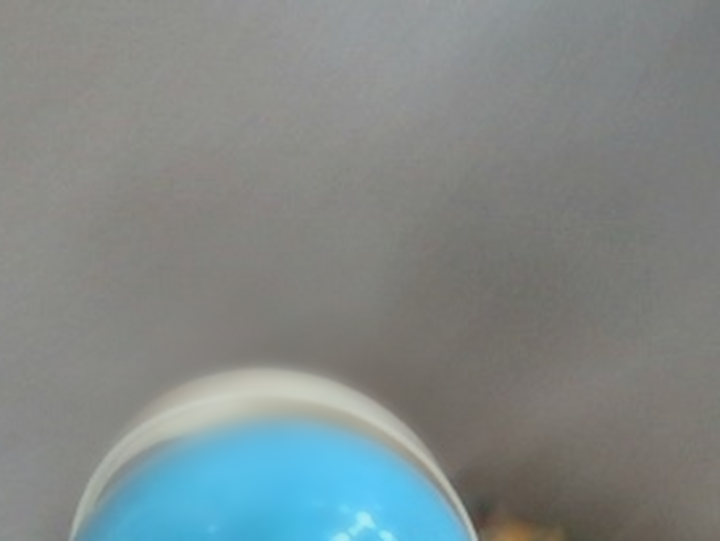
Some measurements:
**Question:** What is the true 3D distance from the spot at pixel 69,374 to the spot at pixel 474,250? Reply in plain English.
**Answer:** It comes to 10.4 centimetres.

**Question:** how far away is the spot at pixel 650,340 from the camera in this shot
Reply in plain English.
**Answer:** That's 24.7 centimetres.

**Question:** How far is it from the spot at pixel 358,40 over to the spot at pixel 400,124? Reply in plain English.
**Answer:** Estimated: 2.2 centimetres.

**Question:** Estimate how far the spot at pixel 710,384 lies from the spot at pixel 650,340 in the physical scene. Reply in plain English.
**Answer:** That's roughly 1.9 centimetres.

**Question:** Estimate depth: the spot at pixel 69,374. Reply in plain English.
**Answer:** 25.1 centimetres or so.

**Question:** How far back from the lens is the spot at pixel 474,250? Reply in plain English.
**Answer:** Around 24.4 centimetres.

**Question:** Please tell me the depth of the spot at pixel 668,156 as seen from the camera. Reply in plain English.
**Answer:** Roughly 24.0 centimetres.

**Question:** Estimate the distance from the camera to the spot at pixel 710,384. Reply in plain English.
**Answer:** The spot at pixel 710,384 sits about 24.8 centimetres away.

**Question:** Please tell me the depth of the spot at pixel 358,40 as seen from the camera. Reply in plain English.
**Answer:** 23.7 centimetres from the camera.

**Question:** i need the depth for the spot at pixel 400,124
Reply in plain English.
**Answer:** It's about 24.0 centimetres away.

